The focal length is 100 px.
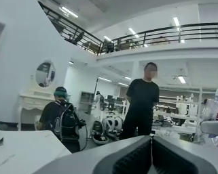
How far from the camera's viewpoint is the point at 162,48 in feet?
8.75

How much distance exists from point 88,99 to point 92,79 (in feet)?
4.03

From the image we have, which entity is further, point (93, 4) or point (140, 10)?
point (93, 4)

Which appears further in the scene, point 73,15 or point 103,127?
point 73,15

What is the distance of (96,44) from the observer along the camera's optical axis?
5199 millimetres

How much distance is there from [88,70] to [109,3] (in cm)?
406.8

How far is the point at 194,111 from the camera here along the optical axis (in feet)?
16.58

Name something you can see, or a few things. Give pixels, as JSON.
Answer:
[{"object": "bottle", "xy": [217, 112]}]

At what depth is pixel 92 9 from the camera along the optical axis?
5832 millimetres

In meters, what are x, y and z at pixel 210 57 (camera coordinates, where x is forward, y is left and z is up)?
(1.684, -2.520, 0.811)

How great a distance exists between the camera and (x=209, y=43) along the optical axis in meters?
1.66

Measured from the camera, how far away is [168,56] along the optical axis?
8.472ft

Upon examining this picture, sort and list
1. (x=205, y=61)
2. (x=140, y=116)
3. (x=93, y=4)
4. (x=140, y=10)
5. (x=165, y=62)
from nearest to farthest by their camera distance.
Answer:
(x=140, y=116) → (x=205, y=61) → (x=165, y=62) → (x=140, y=10) → (x=93, y=4)

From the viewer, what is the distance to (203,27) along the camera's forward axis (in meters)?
2.04

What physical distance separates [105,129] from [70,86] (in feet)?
12.10

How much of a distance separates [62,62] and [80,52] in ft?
6.86

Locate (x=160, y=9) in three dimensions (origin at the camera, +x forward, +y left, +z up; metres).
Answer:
(3.266, -1.857, 3.336)

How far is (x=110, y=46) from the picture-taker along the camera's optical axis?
5.00 metres
